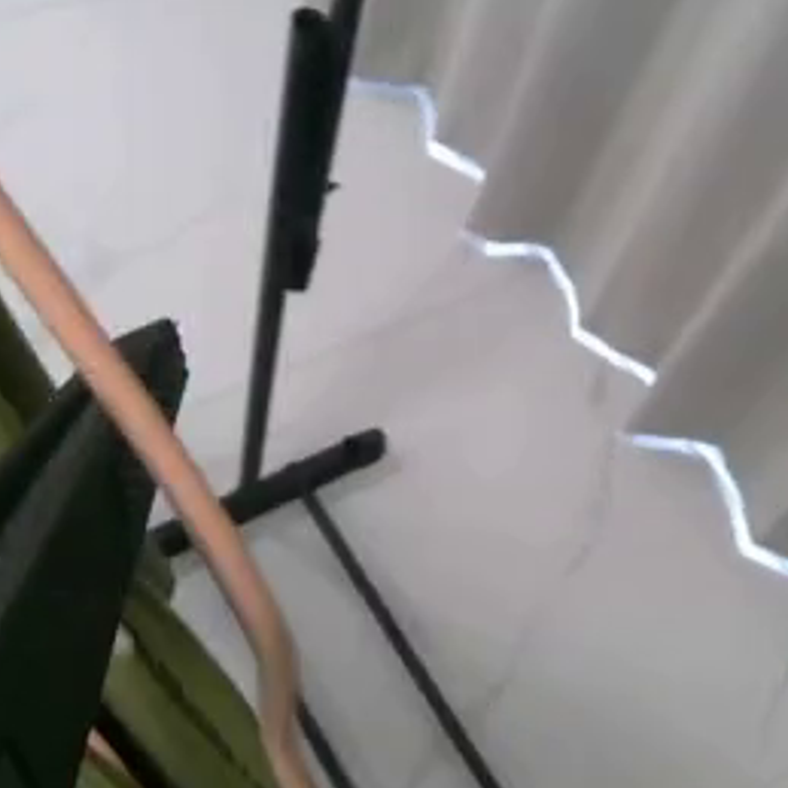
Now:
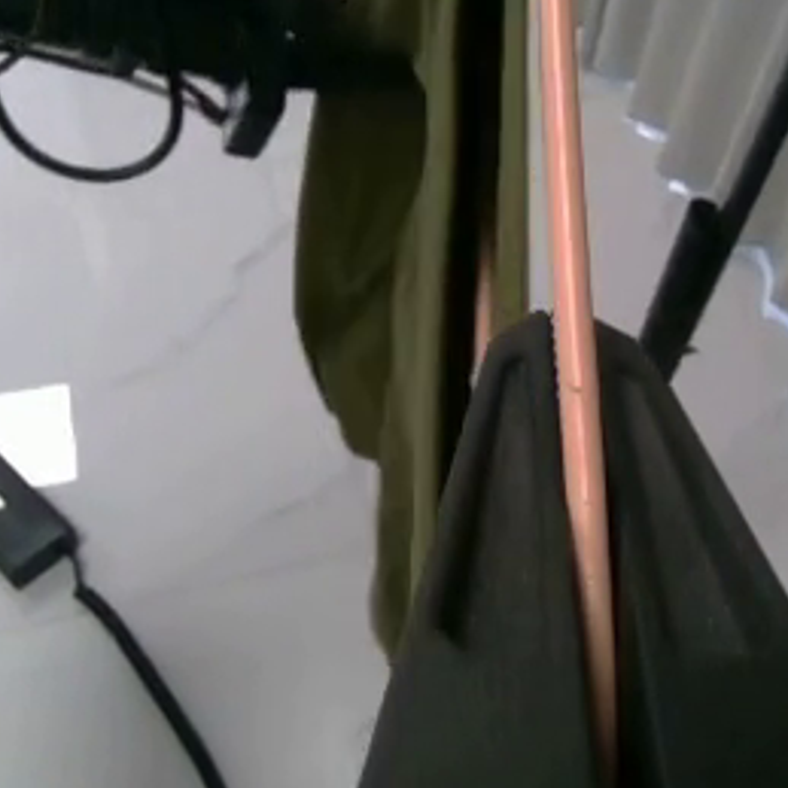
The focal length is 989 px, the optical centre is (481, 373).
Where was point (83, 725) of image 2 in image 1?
out of view
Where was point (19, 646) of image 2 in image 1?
out of view
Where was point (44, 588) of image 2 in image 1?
out of view
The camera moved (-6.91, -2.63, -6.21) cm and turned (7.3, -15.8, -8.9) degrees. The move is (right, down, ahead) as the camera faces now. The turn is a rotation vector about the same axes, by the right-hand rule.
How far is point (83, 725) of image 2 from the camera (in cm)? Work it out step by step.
Match in image 1: out of view, so can't triangulate
Depth by eye ≈ 116.2 cm
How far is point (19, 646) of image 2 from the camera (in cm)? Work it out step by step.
Match in image 1: out of view, so can't triangulate
Depth by eye ≈ 120.2 cm
